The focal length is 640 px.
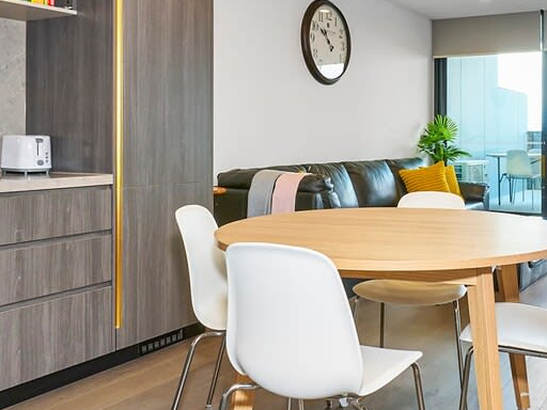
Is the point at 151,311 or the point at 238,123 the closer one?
the point at 151,311

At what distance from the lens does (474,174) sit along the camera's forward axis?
7324mm

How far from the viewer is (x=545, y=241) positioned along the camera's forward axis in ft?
5.93

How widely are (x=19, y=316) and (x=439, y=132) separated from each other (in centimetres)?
517

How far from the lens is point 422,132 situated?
7.33 metres

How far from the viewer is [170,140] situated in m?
3.50

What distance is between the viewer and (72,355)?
3104 millimetres

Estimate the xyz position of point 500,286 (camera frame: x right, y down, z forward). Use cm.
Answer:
(99, 36, 269)

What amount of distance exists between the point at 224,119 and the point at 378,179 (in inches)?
66.1

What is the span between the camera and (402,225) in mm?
2238

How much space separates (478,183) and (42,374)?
508cm

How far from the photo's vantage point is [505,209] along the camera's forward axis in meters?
7.21

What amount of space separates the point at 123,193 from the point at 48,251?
453 mm

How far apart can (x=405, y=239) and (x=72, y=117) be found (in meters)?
2.09

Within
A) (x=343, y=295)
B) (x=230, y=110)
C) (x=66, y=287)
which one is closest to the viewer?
(x=343, y=295)

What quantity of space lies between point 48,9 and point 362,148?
358cm

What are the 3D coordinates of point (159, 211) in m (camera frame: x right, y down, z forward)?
(-0.55, 0.02, 3.47)

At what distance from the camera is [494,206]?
286 inches

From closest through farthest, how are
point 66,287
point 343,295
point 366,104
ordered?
point 343,295
point 66,287
point 366,104

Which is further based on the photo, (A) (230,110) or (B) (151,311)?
(A) (230,110)

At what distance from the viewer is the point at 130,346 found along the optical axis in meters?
3.41

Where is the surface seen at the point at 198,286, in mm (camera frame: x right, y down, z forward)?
(-246, 280, 2383)
